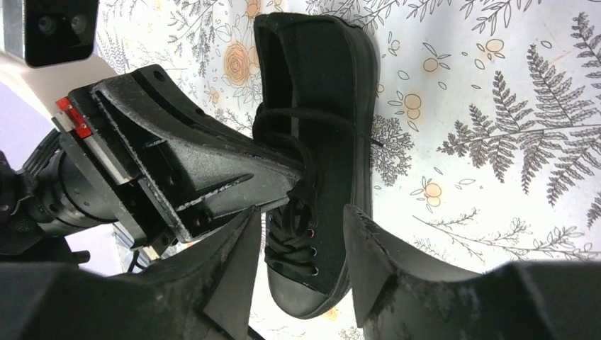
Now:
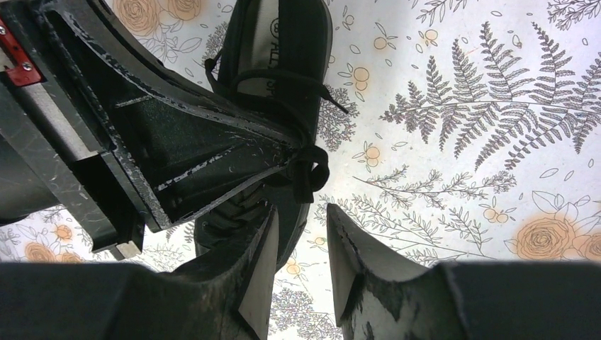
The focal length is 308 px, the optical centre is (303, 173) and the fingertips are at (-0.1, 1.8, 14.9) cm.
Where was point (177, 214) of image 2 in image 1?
[199, 230]
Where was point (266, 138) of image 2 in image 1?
[271, 171]
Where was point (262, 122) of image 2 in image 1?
[272, 156]
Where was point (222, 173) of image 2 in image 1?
[238, 200]
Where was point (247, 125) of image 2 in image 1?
[250, 159]
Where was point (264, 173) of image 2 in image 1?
[275, 202]
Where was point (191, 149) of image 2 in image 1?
[208, 179]
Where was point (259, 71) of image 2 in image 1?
[282, 111]
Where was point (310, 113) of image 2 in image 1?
[345, 146]
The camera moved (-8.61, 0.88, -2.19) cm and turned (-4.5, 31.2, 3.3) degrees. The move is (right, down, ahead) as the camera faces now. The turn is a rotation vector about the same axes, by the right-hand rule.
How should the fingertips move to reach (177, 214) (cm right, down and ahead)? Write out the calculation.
Match in image 1: (199, 230)
Lens distortion: small
With the camera's turn undone = (199, 230) rotated by (4.5, -31.2, -3.3) degrees = (-52, 240)
Disparity in x = -52 - 177 = -229 px
Pixels from centre = -52 - 303 = -355 px
Depth = (focal length * move right - pixels from centre * move ahead) / disparity = (308 * (-8.61) - (-355) * (-2.19)) / (-229) = (-2651.88 - 777.45) / (-229) = -3429.33 / (-229) = 15.0 cm
Right of the camera = (x - centre x) * depth / focal length = (177 - 303) * 15.0 / 308 = -6.1 cm
Down from the camera = (y - centre y) * depth / focal length = (214 - 173) * 15.0 / 308 = 2.0 cm
From the fingertips = (right, down, depth) - fingertips = (-6.1, 2.0, 15.0) - (-0.1, 1.8, 14.9) = (-6.0, 0.2, 0.1) cm
Between the fingers? no
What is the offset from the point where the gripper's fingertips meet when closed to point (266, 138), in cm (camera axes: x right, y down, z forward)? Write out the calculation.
Match in image 1: (271, 171)
Lens distortion: small
With the camera's turn undone = (271, 171) rotated by (4.5, -31.2, -3.3) degrees = (68, 151)
Disparity in x = 68 - 266 = -198 px
Pixels from centre = 68 - 303 = -235 px
Depth = (focal length * move right - pixels from centre * move ahead) / disparity = (308 * (-8.61) - (-235) * (-2.19)) / (-198) = (-2651.88 - 514.65) / (-198) = -3166.53 / (-198) = 16.0 cm
Right of the camera = (x - centre x) * depth / focal length = (266 - 303) * 16.0 / 308 = -1.9 cm
Down from the camera = (y - centre y) * depth / focal length = (138 - 173) * 16.0 / 308 = -1.8 cm
From the fingertips = (right, down, depth) - fingertips = (-1.9, -1.8, 16.0) - (-0.1, 1.8, 14.9) = (-1.8, -3.6, 1.1) cm
Between the fingers? no
